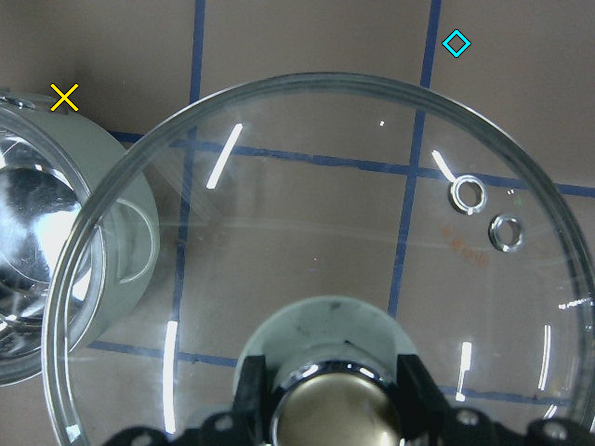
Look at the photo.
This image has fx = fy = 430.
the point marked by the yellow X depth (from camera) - 45.1 cm
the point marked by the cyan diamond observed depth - 42.3 cm
